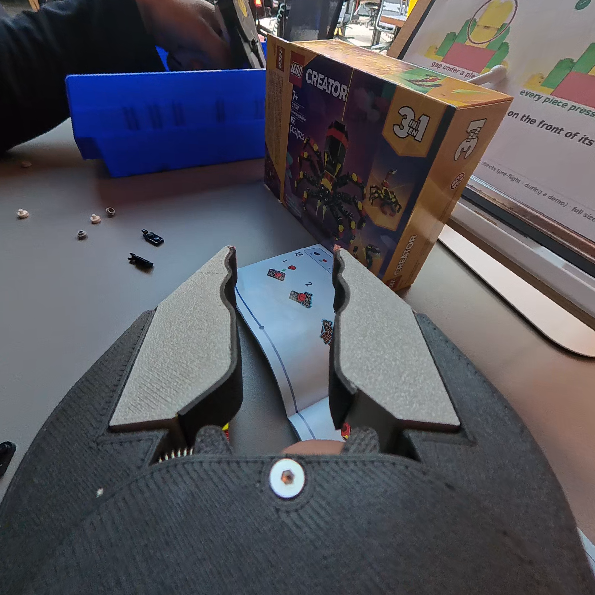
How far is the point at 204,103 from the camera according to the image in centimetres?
29.2

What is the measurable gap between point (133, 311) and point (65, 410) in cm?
16.2

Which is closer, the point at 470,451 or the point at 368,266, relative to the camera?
the point at 470,451

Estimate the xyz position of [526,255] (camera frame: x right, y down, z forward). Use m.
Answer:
(0.133, -0.027, 0.175)

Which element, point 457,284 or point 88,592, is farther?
point 457,284

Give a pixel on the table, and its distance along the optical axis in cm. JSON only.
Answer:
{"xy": [50, 325], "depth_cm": 19.6}

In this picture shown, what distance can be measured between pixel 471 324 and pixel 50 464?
0.251 m

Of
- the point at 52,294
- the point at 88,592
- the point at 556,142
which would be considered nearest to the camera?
the point at 88,592

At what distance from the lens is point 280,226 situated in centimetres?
28.9

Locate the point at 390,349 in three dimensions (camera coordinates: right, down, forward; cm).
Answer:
(2.5, 1.3, 8.2)

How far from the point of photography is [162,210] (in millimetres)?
288

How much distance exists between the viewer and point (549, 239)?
0.586ft

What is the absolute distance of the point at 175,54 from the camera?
32.0 cm

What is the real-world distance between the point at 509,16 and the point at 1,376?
400 mm

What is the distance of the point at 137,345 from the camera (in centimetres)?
8.0

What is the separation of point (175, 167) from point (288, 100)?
176 millimetres

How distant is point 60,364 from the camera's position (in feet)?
0.591

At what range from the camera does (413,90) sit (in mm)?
144
